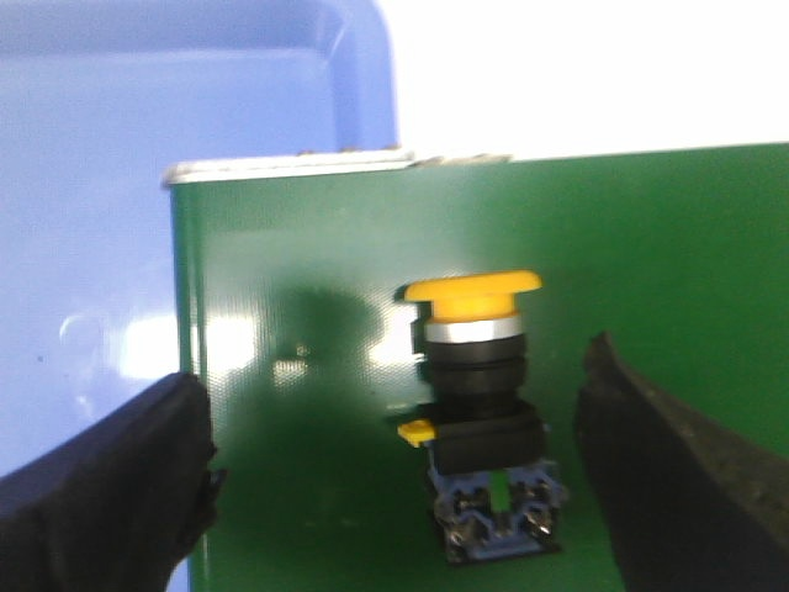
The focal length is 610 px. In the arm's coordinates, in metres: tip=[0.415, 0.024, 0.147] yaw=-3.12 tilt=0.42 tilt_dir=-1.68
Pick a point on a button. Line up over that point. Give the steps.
Button: pixel (475, 370)
Spot straight below the gripper: (376, 399)
Gap right in the image ≈ 0.024 m
Gap up in the image ≈ 0.010 m
Image right, in the arm's axes = (cos(yaw), sin(yaw)) = (cos(-3.12), sin(-3.12)) = (-1.000, -0.022)
Image up, in the arm's axes = (-sin(yaw), cos(yaw)) = (0.022, -1.000)
Move = gap right * image right + gap up * image up = 0.024 * (-1.000, -0.022) + 0.010 * (0.022, -1.000) = (-0.024, -0.011) m
Target = tip + move = (0.415, 0.024) + (-0.024, -0.011) = (0.391, 0.013) m
Distance to move = sqrt((-0.024)^2 + (-0.011)^2) = 0.026 m
Lined up to begin with (within 0.02 m)? 0.026 >= 0.02, so no
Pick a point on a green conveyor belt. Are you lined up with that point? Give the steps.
Green conveyor belt: pixel (307, 493)
Spot straight below the gripper: (376, 399)
Gap right in the image ≈ -0.019 m
Gap up in the image ≈ -0.026 m
Image right, in the arm's axes = (cos(yaw), sin(yaw)) = (cos(-3.12), sin(-3.12)) = (-1.000, -0.022)
Image up, in the arm's axes = (-sin(yaw), cos(yaw)) = (0.022, -1.000)
Move = gap right * image right + gap up * image up = -0.019 * (-1.000, -0.022) + (-0.026) * (0.022, -1.000) = (0.018, 0.026) m
Target = tip + move = (0.415, 0.024) + (0.018, 0.026) = (0.433, 0.050) m
Distance to move = sqrt(0.018^2 + 0.026^2) = 0.032 m
Lined up (within 0.02 m)? 0.032 >= 0.02, so no
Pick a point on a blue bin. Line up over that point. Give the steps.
Blue bin: pixel (88, 184)
Spot straight below the gripper: (376, 399)
Gap right in the image ≈ -0.111 m
Gap up in the image ≈ 0.071 m
Image right, in the arm's axes = (cos(yaw), sin(yaw)) = (cos(-3.12), sin(-3.12)) = (-1.000, -0.022)
Image up, in the arm's axes = (-sin(yaw), cos(yaw)) = (0.022, -1.000)
Move = gap right * image right + gap up * image up = -0.111 * (-1.000, -0.022) + 0.071 * (0.022, -1.000) = (0.113, -0.069) m
Target = tip + move = (0.415, 0.024) + (0.113, -0.069) = (0.528, -0.045) m
Distance to move = sqrt(0.113^2 + (-0.069)^2) = 0.132 m
Lined up to begin with (within 0.02 m)? 0.132 >= 0.02, so no
